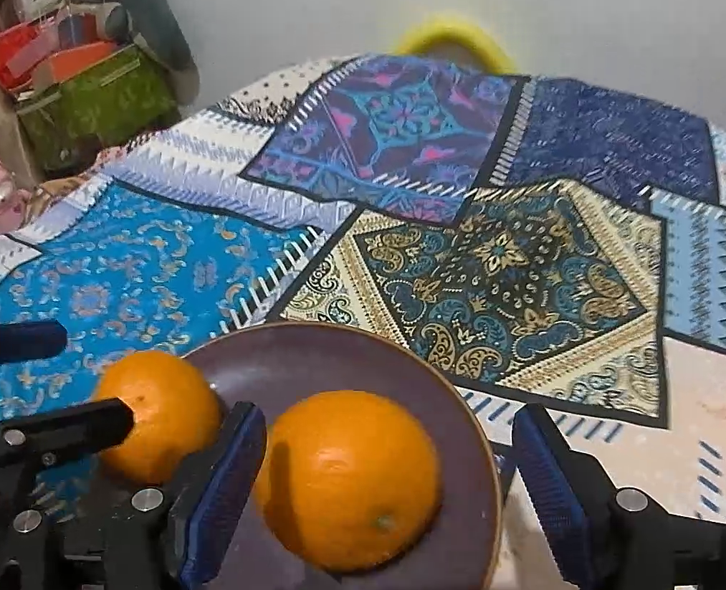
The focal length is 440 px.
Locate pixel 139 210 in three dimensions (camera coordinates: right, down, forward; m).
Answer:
(-0.207, -0.078, 0.368)

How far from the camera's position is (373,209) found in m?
0.338

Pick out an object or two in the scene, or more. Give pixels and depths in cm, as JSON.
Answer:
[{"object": "patchwork cloth", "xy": [507, 257], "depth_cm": 26.3}]

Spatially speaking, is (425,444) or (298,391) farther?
(298,391)

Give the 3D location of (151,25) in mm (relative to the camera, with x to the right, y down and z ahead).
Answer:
(-698, -874, 1126)

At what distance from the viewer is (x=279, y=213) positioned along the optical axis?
0.348 m

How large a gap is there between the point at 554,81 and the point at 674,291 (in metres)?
0.304

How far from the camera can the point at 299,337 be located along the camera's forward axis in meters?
0.222

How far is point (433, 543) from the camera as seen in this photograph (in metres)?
0.151

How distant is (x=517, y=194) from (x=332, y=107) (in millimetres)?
205

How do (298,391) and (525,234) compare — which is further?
(525,234)

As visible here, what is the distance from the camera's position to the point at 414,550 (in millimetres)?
152

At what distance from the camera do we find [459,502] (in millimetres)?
158

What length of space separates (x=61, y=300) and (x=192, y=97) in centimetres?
142.5

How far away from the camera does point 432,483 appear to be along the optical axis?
0.487 feet

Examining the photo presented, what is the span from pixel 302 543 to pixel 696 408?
207 mm

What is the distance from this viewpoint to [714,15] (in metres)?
0.664

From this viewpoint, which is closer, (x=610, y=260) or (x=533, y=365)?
(x=533, y=365)
